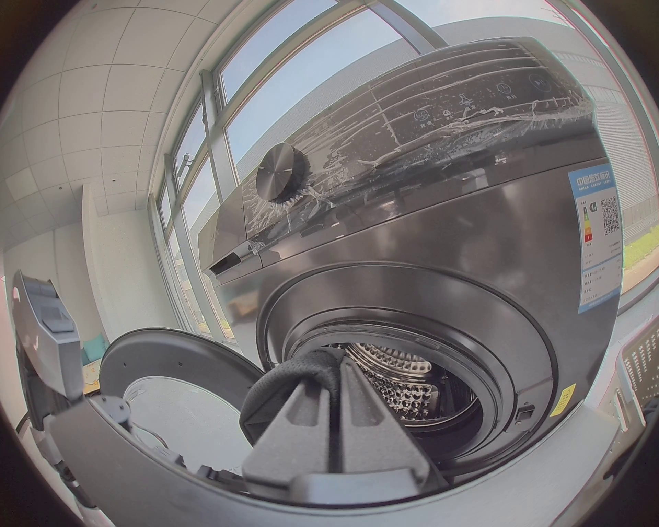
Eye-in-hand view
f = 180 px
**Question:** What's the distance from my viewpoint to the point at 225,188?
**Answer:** Close to 46.6 inches.

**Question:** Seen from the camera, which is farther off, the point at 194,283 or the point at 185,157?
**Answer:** The point at 194,283, I'd say.

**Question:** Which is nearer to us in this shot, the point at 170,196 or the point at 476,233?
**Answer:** The point at 476,233 is nearer.

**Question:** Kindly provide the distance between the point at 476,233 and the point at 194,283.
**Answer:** They're about 114.7 inches apart.

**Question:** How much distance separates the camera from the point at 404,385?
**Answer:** That's 18.8 inches.

